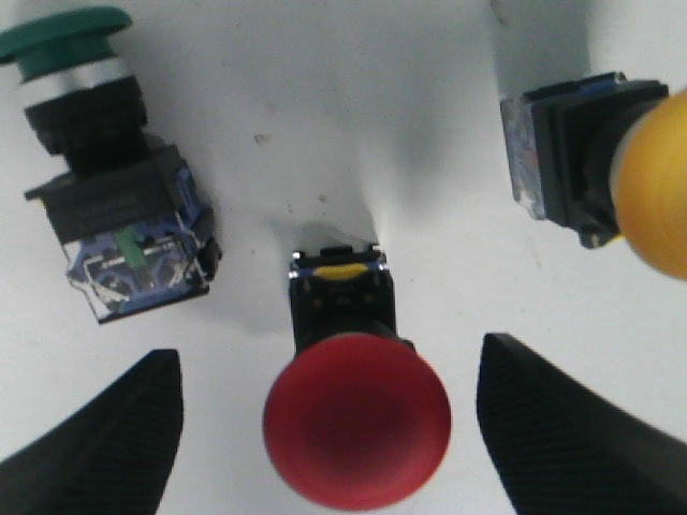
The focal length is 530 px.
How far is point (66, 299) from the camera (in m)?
0.174
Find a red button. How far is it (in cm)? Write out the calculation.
Location: (356, 424)
Edges: (292, 487), (421, 358)
Apparent size = √((421 - 292)² + (487 - 358)²) = 182 px
Physical size ≈ 3.7 cm
Depth = focal length × physical size / apparent size = 530 × 3.7 / 182 = 10.8 cm
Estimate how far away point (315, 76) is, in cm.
16.0
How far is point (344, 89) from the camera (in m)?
0.162
